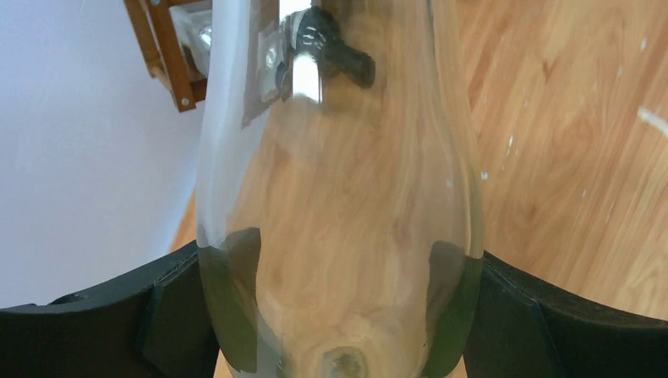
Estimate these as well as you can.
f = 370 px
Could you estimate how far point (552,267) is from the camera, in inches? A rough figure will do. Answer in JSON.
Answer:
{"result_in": 12}
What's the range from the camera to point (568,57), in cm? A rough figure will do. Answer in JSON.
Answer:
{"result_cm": 33}
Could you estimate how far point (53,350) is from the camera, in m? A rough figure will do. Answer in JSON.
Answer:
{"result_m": 0.06}
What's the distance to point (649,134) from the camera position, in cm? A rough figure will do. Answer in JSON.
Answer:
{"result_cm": 28}
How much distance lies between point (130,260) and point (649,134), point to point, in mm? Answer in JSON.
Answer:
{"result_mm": 721}
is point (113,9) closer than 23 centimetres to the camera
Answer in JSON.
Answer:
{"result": false}
